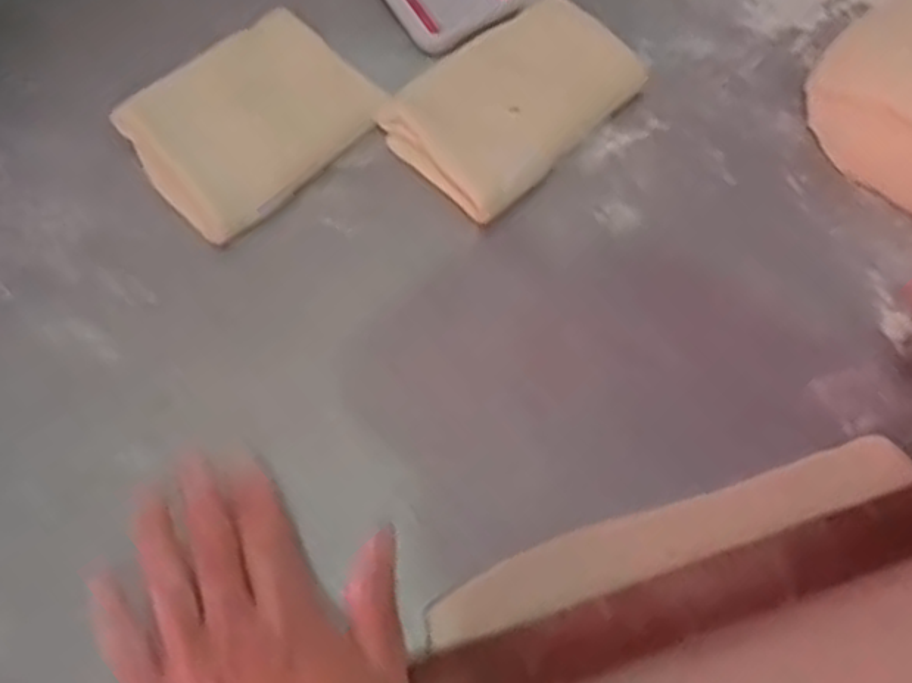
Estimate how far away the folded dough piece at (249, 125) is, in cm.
52.3
